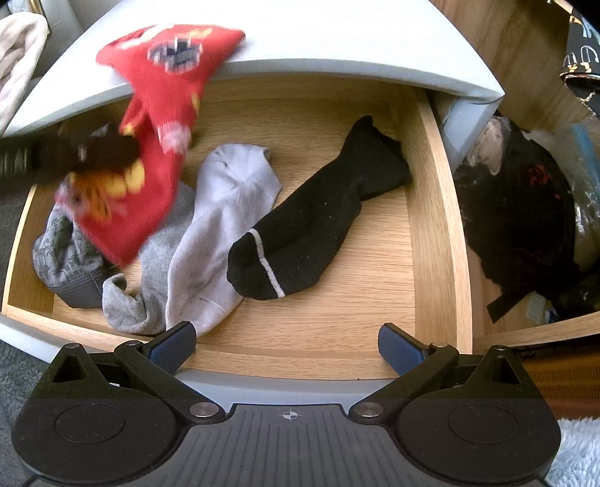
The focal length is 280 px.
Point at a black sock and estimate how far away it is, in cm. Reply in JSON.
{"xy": [311, 221], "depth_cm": 20.2}
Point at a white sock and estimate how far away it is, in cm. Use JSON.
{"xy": [225, 210], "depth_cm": 21.1}
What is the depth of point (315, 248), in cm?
20.0
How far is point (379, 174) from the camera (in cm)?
19.9
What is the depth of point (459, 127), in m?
0.163
